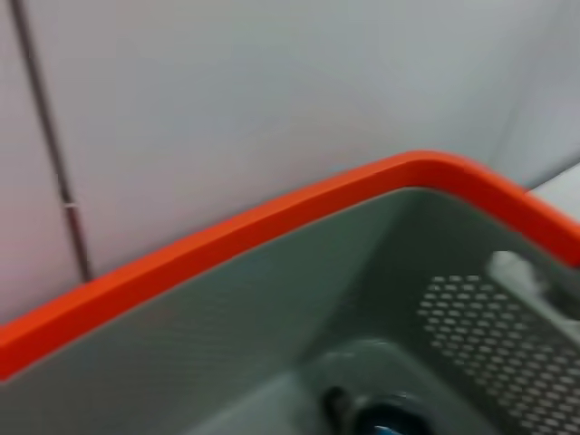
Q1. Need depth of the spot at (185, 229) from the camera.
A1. 31.1 centimetres or so.

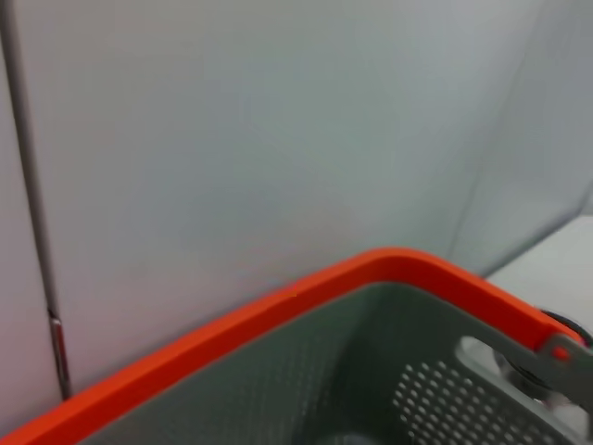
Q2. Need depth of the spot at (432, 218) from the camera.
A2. 49.2 centimetres or so.

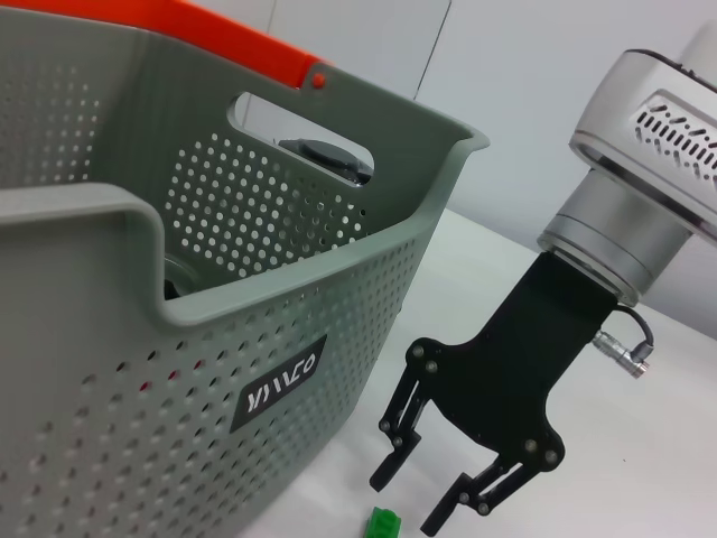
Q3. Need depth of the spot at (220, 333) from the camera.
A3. 19.9 centimetres or so.

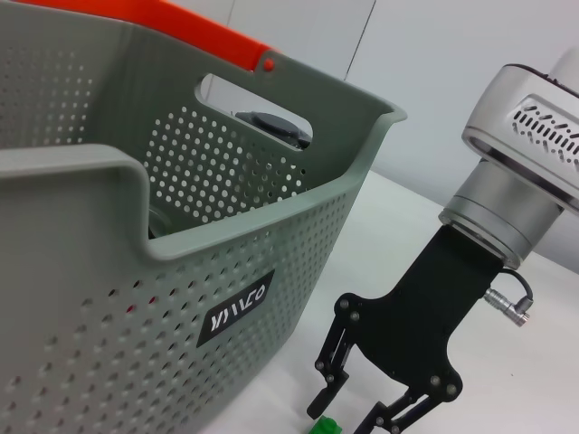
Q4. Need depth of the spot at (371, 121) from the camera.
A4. 38.7 centimetres or so.

